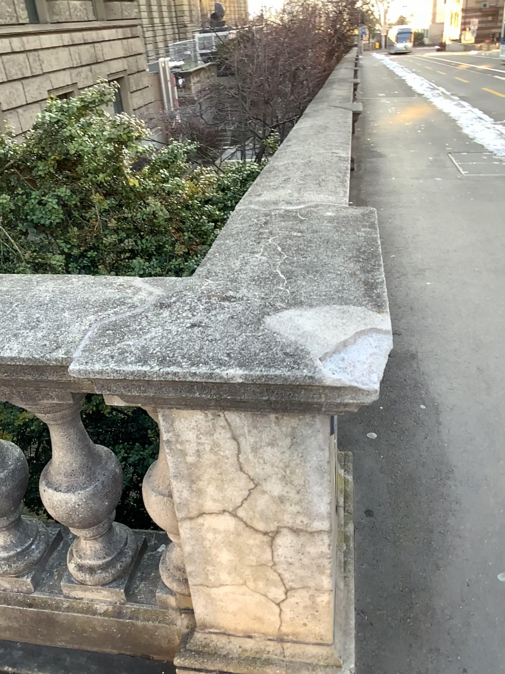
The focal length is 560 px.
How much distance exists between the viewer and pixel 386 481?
2.12 meters

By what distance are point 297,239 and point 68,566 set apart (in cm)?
108

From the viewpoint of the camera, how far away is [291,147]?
2611mm

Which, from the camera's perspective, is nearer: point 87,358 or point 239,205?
point 87,358

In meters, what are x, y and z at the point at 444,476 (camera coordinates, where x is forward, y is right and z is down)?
(2.13, 0.74, 0.56)

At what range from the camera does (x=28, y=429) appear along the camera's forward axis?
8.19 ft

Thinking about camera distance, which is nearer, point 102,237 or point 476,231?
point 102,237

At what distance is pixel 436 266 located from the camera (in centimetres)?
408

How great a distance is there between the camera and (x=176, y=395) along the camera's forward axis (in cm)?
99

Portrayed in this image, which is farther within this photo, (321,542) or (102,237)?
(102,237)

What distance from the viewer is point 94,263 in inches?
107

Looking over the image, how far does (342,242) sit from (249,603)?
2.97 feet

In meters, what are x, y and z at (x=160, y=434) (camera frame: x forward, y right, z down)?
(1.16, -0.19, 0.22)

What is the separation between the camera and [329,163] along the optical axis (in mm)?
2195

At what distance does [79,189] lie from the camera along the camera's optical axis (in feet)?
8.85

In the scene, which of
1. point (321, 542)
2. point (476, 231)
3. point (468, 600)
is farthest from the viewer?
point (476, 231)

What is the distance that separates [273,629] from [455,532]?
0.82 m

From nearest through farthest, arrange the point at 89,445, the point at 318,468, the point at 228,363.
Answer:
the point at 228,363 → the point at 318,468 → the point at 89,445

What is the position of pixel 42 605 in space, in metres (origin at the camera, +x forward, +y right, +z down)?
(1.56, -0.59, 0.77)

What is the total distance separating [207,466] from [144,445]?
44.8 inches

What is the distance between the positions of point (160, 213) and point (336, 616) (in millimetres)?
1926

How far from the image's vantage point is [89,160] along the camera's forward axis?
249cm

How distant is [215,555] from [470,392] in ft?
5.73
